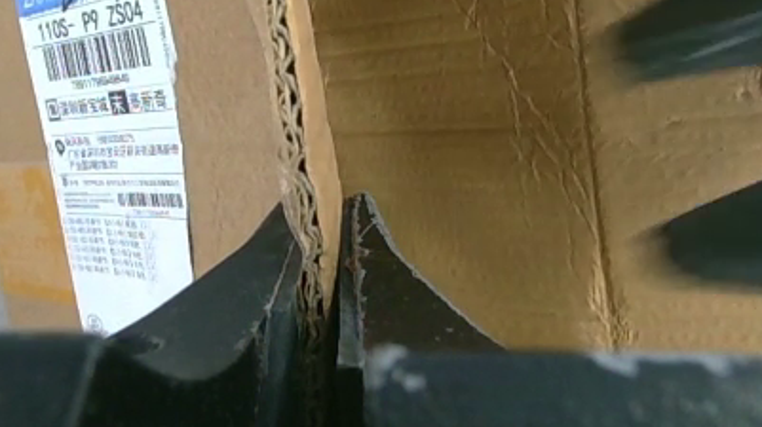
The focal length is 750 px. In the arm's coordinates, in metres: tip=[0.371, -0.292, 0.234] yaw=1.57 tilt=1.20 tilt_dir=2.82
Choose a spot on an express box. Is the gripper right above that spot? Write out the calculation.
Express box: pixel (514, 37)
Going straight down, the gripper lands at: (181, 220)
Error right in the picture: about 0.122 m
Error up in the picture: about 0.073 m
Picture right, in the arm's axes = (cos(yaw), sin(yaw)) = (cos(1.57), sin(1.57)) = (0.001, 1.000)
Picture up, in the arm's axes = (-sin(yaw), cos(yaw)) = (-1.000, 0.001)
Move = error right * picture right + error up * picture up = 0.122 * (0.001, 1.000) + 0.073 * (-1.000, 0.001) = (-0.073, 0.122) m
Target = tip + move = (0.371, -0.292) + (-0.073, 0.122) = (0.298, -0.170) m
Length of the move = sqrt((-0.073)^2 + 0.122^2) = 0.142 m
Lined up (within 0.02 m)? 0.142 >= 0.02, so no
